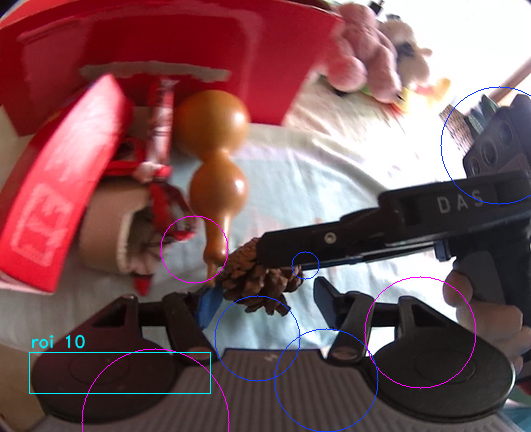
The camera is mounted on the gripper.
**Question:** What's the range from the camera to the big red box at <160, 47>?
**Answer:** approx. 5.0 in

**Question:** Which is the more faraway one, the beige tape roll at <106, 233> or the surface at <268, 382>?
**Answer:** the beige tape roll at <106, 233>

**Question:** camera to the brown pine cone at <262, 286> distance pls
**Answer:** approx. 5.3 in

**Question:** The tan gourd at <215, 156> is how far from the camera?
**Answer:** approx. 6.1 in

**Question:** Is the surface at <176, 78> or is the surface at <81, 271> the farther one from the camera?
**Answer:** the surface at <176, 78>

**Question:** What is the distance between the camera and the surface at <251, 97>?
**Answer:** approx. 7.7 in

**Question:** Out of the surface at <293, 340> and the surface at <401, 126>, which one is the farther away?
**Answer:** the surface at <401, 126>

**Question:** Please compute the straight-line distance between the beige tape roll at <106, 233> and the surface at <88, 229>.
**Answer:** approx. 0.5 in

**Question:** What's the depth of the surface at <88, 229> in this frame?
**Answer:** approx. 4.7 in

